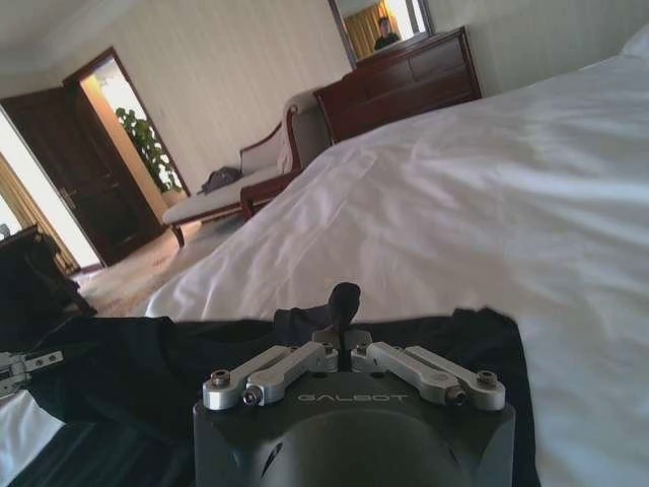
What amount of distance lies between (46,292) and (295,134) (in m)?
2.339

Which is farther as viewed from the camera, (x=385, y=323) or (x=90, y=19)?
(x=90, y=19)

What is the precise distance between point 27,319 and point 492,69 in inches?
157.20

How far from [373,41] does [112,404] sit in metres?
3.411

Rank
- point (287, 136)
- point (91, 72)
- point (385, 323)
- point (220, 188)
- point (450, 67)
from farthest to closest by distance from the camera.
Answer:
point (91, 72), point (220, 188), point (287, 136), point (450, 67), point (385, 323)

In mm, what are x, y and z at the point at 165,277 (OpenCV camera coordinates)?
(-1290, 255, 3310)

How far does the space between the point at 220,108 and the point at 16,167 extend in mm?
2386

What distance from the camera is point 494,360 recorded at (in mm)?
324

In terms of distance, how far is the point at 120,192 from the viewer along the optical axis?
487.0 cm

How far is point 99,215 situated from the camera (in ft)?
15.167

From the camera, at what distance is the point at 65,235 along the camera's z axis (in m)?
4.597

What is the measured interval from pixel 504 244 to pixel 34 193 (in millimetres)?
5225

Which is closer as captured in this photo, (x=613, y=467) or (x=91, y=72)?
(x=613, y=467)

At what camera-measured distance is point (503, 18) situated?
285.8 cm

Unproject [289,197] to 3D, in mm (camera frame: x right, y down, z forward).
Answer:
(-91, -148, 1183)

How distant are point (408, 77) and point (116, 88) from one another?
367.8 centimetres

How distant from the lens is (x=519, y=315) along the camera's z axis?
37.4 centimetres

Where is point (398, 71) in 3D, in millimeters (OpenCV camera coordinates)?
(561, -1266, 2846)

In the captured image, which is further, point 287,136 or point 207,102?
point 207,102

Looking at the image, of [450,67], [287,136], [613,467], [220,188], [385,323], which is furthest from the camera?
[220,188]

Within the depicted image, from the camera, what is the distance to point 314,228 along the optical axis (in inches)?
31.60

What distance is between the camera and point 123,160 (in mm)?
4931

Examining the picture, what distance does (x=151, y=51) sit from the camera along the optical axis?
3.976 metres
